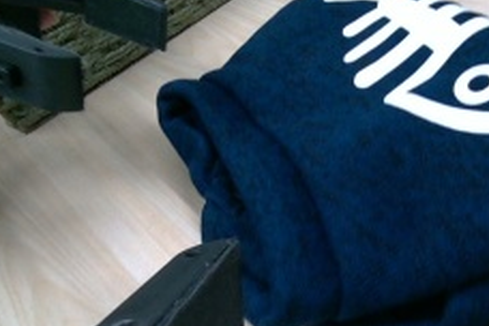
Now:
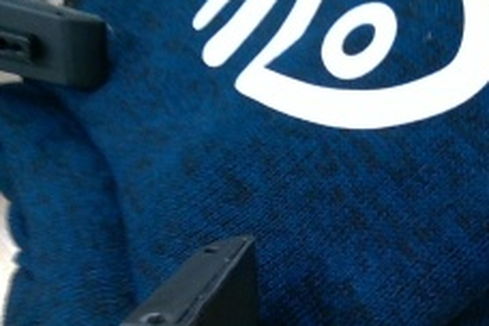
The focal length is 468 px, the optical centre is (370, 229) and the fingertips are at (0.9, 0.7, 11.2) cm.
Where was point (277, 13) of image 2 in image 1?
[414, 61]
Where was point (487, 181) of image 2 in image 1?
out of view
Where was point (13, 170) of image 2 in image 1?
[216, 135]
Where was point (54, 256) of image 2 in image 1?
[261, 186]
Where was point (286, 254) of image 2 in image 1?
[424, 199]
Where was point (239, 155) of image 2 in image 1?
[397, 138]
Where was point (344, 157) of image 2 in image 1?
[467, 147]
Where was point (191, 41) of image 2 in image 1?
[343, 69]
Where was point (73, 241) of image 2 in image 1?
[272, 179]
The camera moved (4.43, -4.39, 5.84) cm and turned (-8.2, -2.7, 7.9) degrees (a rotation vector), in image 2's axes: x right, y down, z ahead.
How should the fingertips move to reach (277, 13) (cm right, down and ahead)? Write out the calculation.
Match in image 1: (414, 61)
Lens distortion: small
Corrected for the turn = (414, 61) rotated by (8.2, 2.7, -7.9) degrees = (410, -27)
Parallax in x = 410 − 277 = 133 px
Pixels from centre = 410 − 370 = 40 px
Depth = (focal length × move right − pixels from centre × move ahead) ÷ parallax = (468 × 4.43 − 40 × 5.84) ÷ 133 = (2073.24 − 233.6) ÷ 133 = 1839.64 ÷ 133 = 13.8 cm
Right of the camera = (x − centre x) × depth ÷ focal length = (277 − 370) × 13.8 ÷ 468 = -2.7 cm
Down from the camera = (y − centre y) × depth ÷ focal length = (13 − 229) × 13.8 ÷ 468 = -6.4 cm
Offset = (right, down, depth) − fingertips = (-2.7, -6.4, 13.8) − (0.9, 0.7, 11.2) = (-3.6, -7.1, 2.6) cm
Would closing now pinch that exact spot? no
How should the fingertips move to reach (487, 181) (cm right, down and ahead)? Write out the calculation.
Match in image 1: out of view, so can't triangulate
Estimated depth ≈ 9.3 cm
Right of the camera = (x − centre x) × depth ÷ focal length = (487 − 370) × 9.3 ÷ 468 = 2.3 cm
Down from the camera = (y − centre y) × depth ÷ focal length = (181 − 229) × 9.3 ÷ 468 = -1.0 cm
Offset = (right, down, depth) − fingertips = (2.3, -1.0, 9.3) − (0.9, 0.7, 11.2) = (1.4, -1.7, -1.9) cm
Would closing now pinch that exact spot? no
